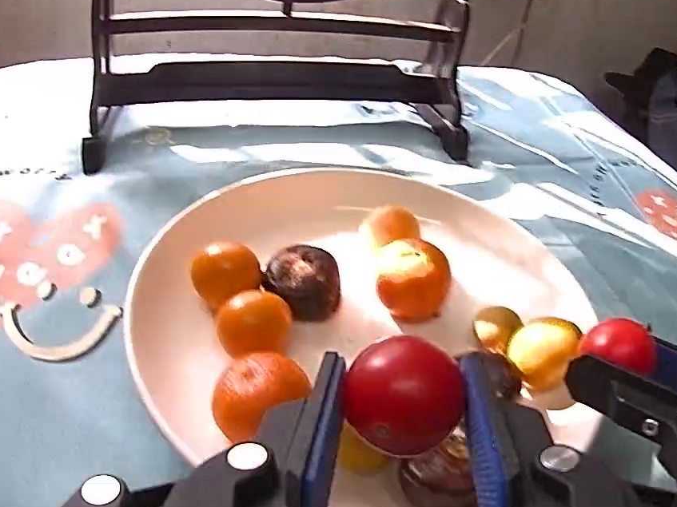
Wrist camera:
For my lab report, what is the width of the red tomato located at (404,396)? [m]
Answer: 0.028
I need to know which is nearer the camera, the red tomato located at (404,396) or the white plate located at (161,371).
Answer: red tomato
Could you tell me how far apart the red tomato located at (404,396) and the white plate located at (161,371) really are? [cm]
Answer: 14.7
